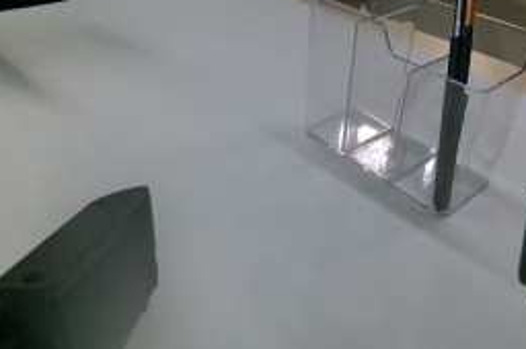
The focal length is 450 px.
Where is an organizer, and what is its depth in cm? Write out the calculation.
Location: (381, 83)
Opposite edges: (308, 63), (509, 130)
Span in the image = sqrt((509 - 308)**2 + (130 - 63)**2) = 212 px
Real span ~ 13.2 cm
Distance = focal length * real span / span in the image = 450 * 13.2 / 212 = 28.0 cm
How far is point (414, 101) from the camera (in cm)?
24.6
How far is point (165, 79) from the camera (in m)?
0.400
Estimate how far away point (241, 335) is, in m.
0.202
